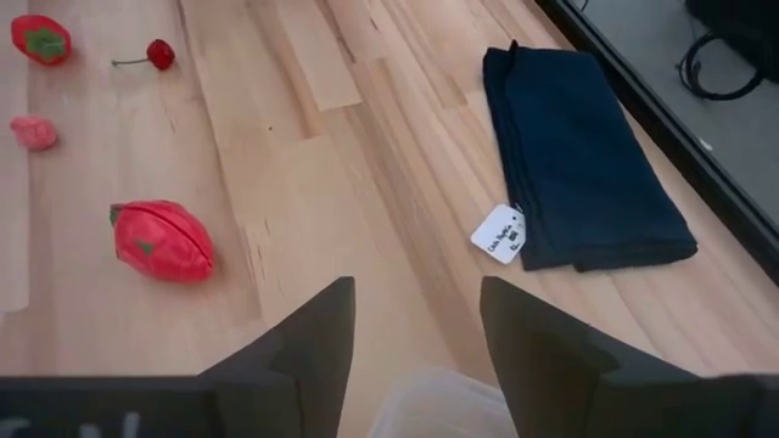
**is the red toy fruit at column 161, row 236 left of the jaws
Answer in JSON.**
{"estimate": true}

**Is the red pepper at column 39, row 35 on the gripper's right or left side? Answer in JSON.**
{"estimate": "left"}

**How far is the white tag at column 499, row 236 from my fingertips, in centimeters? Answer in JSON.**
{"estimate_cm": 21.5}

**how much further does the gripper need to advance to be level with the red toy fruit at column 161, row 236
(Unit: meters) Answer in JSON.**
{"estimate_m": 0.128}

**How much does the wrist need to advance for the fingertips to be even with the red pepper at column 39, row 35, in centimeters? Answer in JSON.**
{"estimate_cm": 27.2}

